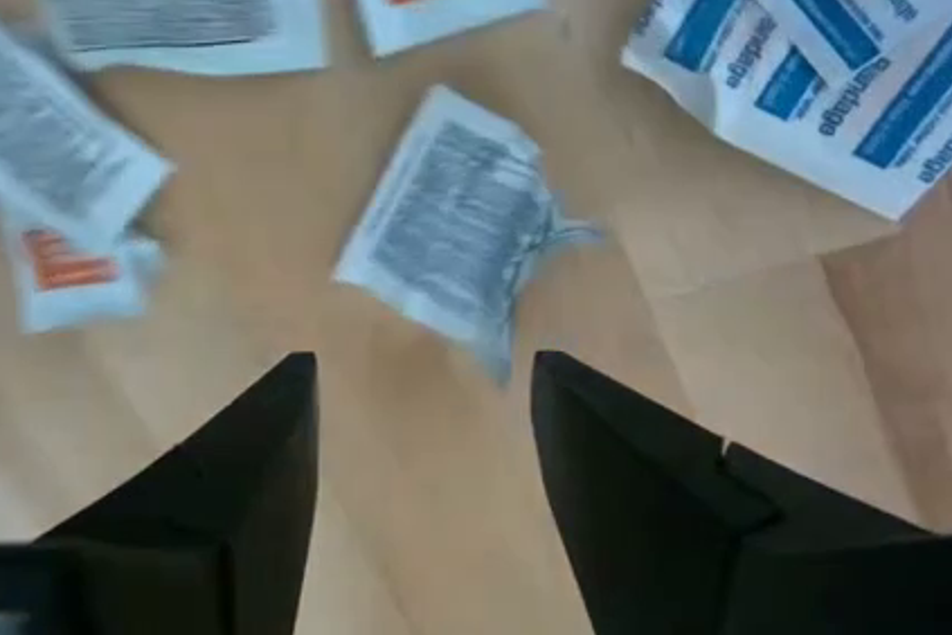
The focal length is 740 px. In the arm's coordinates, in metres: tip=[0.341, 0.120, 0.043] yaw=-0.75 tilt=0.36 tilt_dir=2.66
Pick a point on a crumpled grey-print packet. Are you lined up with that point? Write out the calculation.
Crumpled grey-print packet: pixel (455, 226)
Where the gripper would land: (502, 265)
Offset right in the picture: about -0.010 m
Offset up in the picture: about 0.008 m
Picture right, in the arm's axes = (cos(yaw), sin(yaw)) = (cos(-0.75), sin(-0.75)) = (0.732, -0.682)
Picture up, in the arm's axes = (-sin(yaw), cos(yaw)) = (0.682, 0.732)
Move = offset right * picture right + offset up * picture up = -0.010 * (0.732, -0.682) + 0.008 * (0.682, 0.732) = (-0.002, 0.013) m
New position = tip + move = (0.341, 0.120) + (-0.002, 0.013) = (0.339, 0.133) m
Length of the move = sqrt((-0.002)^2 + 0.013^2) = 0.013 m
Lined up (within 0.02 m)? 0.013 < 0.02, so yes
